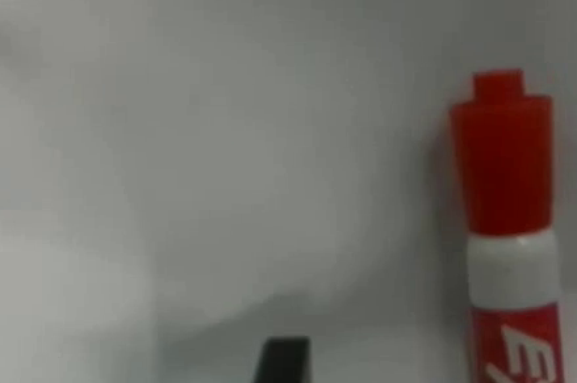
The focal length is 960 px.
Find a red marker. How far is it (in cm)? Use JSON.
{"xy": [498, 122], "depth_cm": 16.2}
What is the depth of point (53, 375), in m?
0.19
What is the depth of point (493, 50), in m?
0.18
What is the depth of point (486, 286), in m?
0.17
